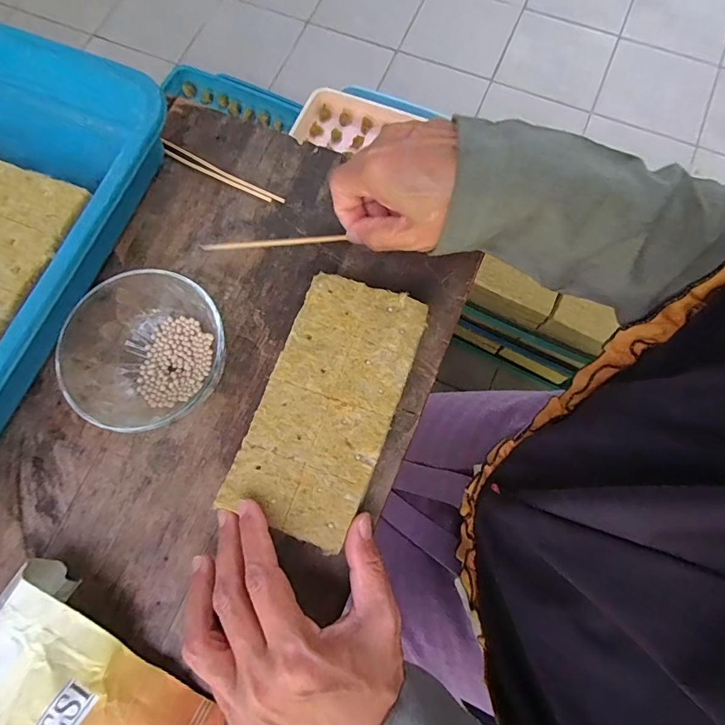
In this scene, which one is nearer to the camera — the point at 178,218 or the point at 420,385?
the point at 420,385

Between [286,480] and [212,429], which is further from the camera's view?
[212,429]

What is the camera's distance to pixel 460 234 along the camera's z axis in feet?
0.740

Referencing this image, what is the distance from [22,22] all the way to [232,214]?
158.8cm

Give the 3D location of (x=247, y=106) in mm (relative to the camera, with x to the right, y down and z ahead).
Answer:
(-292, -647, 1069)

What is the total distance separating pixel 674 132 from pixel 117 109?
1389 millimetres

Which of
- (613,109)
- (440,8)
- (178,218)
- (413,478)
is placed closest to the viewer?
(178,218)

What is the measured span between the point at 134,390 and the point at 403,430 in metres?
0.167

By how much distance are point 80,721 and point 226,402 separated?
6.69 inches

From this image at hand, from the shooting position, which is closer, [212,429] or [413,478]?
[212,429]

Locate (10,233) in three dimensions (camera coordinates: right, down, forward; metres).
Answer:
(-0.208, -0.076, 0.249)

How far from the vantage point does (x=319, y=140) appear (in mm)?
969

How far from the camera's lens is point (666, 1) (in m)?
1.243

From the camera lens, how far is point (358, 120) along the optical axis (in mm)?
962

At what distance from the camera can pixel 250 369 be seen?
0.275 metres

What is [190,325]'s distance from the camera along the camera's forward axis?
0.267 metres

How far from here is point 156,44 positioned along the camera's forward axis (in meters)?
1.288

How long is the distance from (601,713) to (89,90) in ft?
1.621

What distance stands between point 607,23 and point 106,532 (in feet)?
5.552

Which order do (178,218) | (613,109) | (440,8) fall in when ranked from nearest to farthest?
(178,218)
(613,109)
(440,8)

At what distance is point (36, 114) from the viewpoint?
32.1 cm

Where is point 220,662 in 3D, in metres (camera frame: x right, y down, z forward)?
(-0.068, 0.144, 0.202)

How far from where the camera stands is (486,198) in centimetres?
20.8
